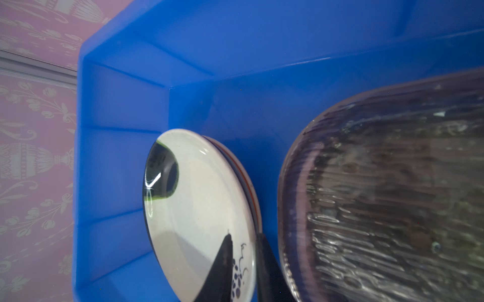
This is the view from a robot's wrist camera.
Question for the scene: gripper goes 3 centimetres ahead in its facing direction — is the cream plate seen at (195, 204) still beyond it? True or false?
true
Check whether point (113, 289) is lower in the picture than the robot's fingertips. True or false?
true
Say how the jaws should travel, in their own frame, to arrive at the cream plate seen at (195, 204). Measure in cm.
left by 4.5 centimetres / down by 3.0 centimetres / forward by 5.9 centimetres
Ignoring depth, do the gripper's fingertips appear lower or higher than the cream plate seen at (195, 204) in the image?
lower
